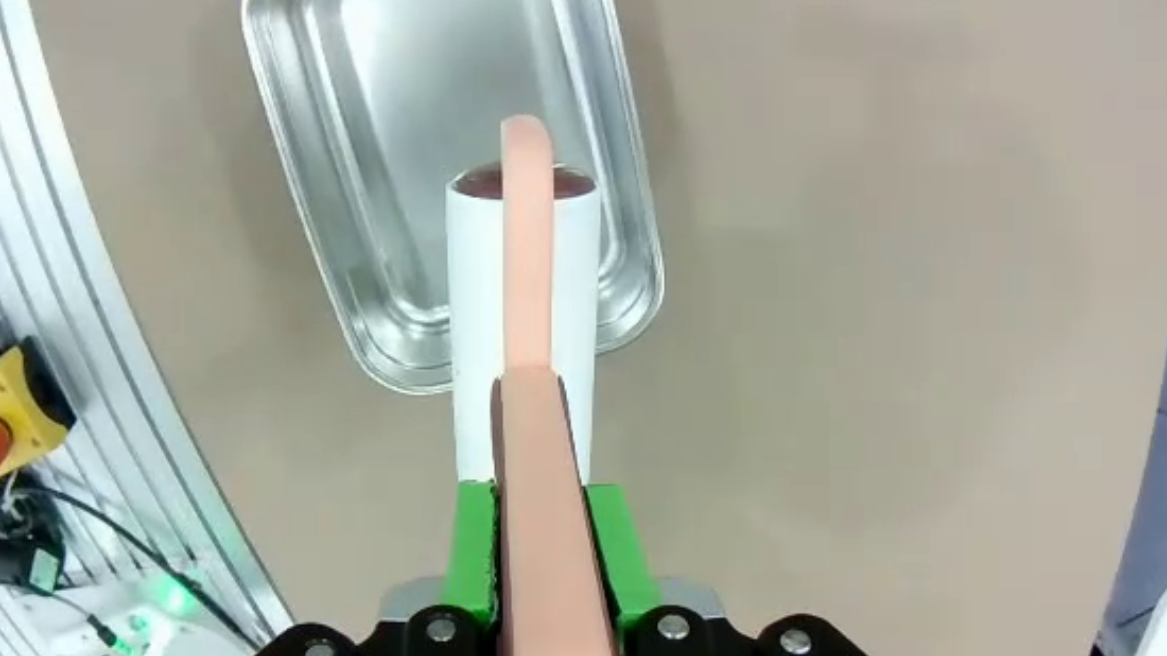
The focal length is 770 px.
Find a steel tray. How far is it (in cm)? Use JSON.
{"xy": [419, 20], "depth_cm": 29.9}
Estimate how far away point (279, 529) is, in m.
0.40
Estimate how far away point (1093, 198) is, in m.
0.36
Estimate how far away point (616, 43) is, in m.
0.26
